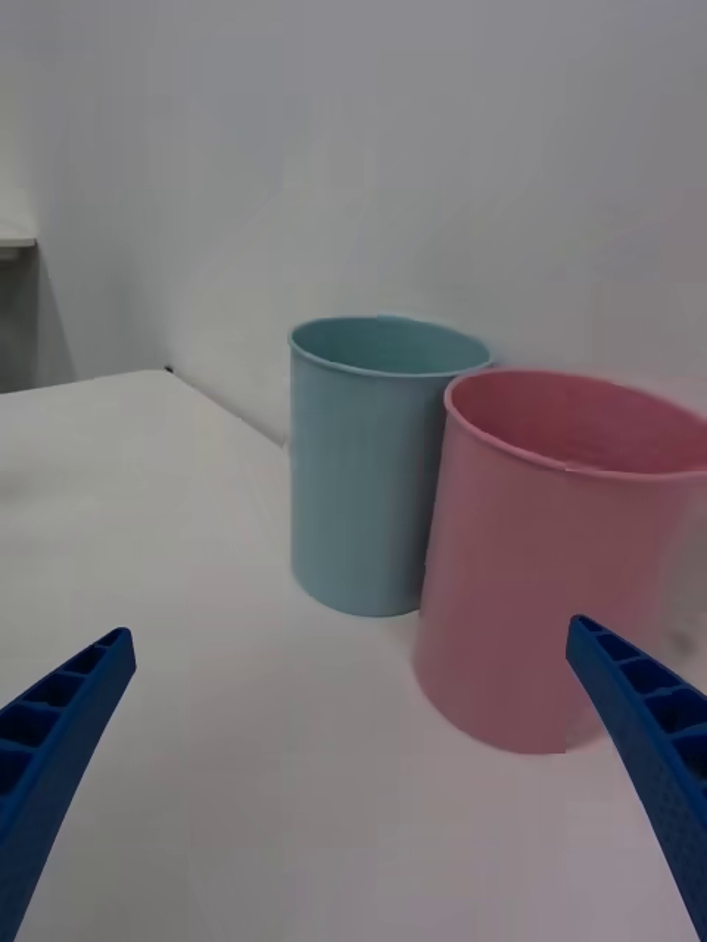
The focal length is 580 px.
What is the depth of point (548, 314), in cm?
44.9
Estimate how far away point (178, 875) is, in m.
0.31
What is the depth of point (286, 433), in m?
0.79
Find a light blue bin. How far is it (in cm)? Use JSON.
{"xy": [367, 417], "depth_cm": 41.4}
